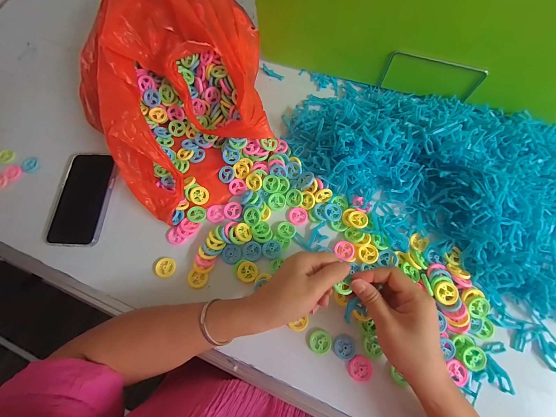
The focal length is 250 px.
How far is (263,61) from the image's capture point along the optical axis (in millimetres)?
496

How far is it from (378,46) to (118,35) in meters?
0.49

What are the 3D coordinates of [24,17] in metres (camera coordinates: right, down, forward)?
(-0.659, -0.497, 0.646)

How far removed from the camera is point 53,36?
2.342 ft

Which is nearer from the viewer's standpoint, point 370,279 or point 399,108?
point 370,279

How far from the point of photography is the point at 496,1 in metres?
0.44

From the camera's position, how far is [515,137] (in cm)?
38.8

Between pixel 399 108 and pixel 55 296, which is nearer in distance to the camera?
pixel 399 108

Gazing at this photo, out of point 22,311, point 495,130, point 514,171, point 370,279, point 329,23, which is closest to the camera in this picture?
point 370,279

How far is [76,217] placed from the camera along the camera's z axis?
1.346 feet

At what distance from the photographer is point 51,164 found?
49.1cm

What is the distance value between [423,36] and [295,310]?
590mm

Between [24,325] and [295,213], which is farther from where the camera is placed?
[24,325]

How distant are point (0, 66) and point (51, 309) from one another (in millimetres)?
891

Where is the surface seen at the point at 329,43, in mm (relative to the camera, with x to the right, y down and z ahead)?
(110, -351, 528)

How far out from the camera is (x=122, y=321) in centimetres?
30.9

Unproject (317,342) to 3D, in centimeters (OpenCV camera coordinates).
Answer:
(5.3, 18.2, 33.7)

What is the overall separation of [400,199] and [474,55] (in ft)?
1.15

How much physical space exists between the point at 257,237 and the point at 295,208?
7.8cm

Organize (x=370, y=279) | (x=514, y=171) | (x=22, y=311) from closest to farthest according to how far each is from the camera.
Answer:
(x=370, y=279), (x=514, y=171), (x=22, y=311)

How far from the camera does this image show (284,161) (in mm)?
410

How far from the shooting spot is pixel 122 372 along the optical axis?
0.28 m

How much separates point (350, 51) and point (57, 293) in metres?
1.35
